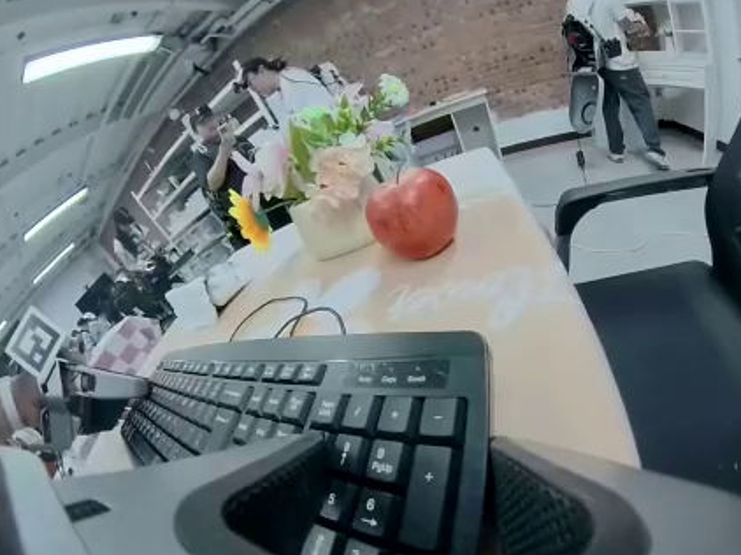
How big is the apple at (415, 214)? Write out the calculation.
Actual span ≈ 7.5 cm
Edge pixels: (378, 239), (452, 190)
Span in pixels = √((452 − 378)² + (239 − 190)²) = 89 px
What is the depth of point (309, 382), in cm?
14.9
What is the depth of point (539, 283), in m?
0.158
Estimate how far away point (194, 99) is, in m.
2.414
